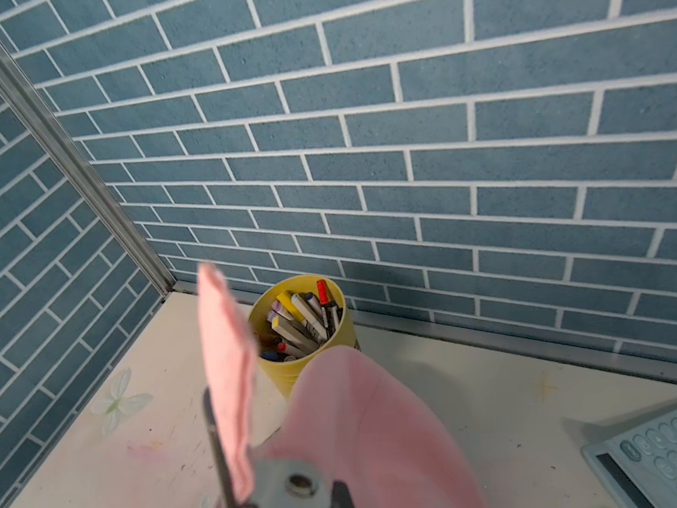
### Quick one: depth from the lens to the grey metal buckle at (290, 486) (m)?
0.082

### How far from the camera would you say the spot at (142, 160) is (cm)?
59.1

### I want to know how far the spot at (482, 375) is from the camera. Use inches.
19.6

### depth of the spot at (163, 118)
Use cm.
51.3

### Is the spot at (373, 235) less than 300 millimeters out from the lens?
no

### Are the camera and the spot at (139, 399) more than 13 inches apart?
yes

